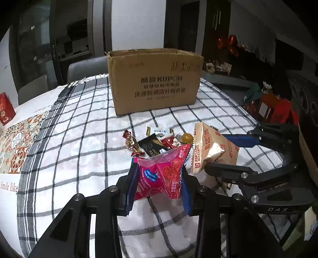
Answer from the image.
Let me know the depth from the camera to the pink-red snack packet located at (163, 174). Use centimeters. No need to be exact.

roughly 10 cm

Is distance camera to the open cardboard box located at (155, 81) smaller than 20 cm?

nope

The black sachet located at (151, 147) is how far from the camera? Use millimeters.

roughly 224 mm

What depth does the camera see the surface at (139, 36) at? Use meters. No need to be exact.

roughly 1.01 m

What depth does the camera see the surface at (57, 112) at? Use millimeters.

roughly 321 mm

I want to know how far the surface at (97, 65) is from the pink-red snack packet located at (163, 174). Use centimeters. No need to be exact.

roughly 76 cm

